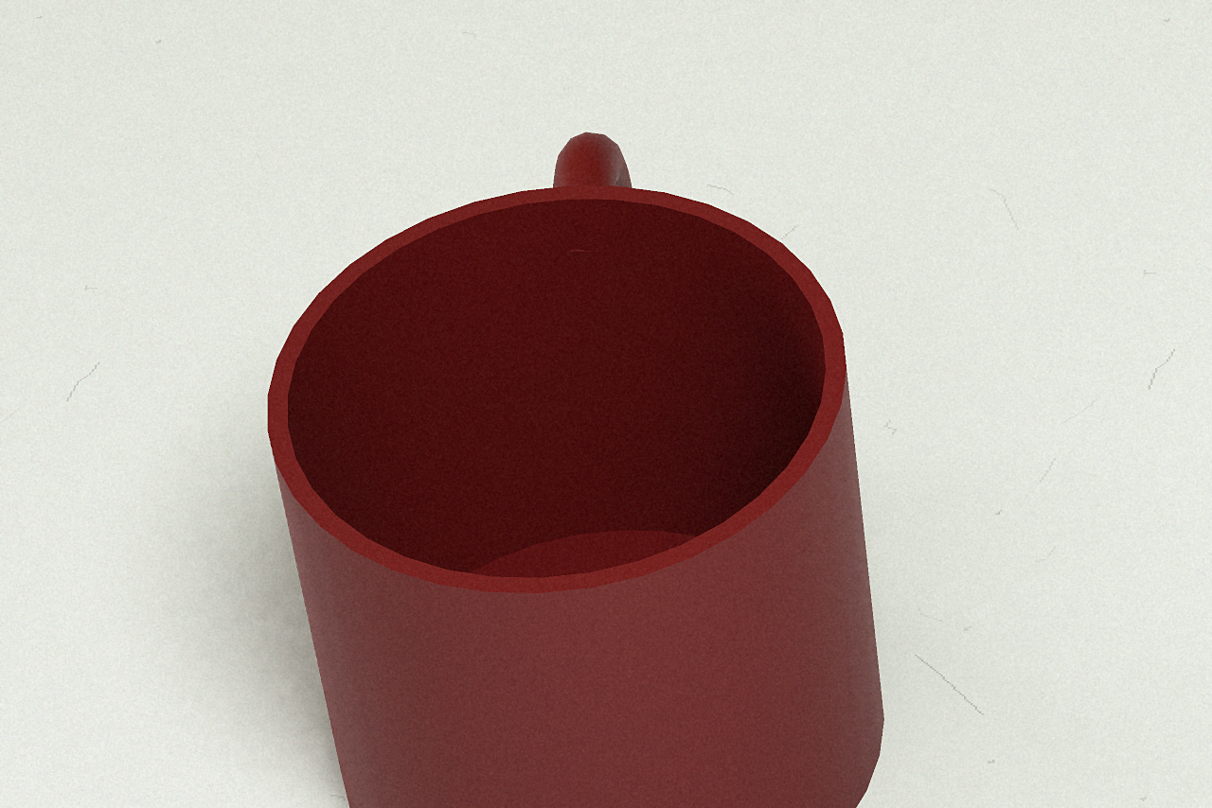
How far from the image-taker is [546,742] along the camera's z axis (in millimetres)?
766

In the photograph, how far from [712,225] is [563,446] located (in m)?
0.059

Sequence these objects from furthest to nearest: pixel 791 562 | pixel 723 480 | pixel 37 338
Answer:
pixel 37 338
pixel 723 480
pixel 791 562

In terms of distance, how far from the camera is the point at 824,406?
30.11 inches

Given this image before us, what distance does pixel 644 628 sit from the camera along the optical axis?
0.752 meters

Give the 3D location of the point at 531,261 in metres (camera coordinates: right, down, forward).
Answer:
(-0.011, -0.022, 0.811)

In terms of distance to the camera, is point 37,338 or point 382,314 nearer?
point 382,314

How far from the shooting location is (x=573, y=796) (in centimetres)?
77.4

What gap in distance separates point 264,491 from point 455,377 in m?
0.064

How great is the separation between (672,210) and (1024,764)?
0.331 feet

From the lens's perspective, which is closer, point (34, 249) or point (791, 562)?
point (791, 562)

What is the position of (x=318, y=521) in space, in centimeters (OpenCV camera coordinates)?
(-4.1, 1.7, 75.9)

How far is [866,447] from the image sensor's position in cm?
86.5

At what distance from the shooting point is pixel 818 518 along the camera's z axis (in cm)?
76.5

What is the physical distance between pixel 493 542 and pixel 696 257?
0.070m

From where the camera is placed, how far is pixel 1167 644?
827mm

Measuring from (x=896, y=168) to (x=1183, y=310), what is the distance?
61 millimetres

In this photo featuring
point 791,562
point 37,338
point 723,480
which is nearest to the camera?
point 791,562

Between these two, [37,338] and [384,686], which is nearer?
[384,686]

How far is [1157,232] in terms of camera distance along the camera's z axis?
895 millimetres

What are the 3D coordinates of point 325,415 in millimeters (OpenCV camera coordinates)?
(-42, 2, 799)

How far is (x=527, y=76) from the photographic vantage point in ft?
3.088

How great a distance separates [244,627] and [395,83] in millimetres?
132
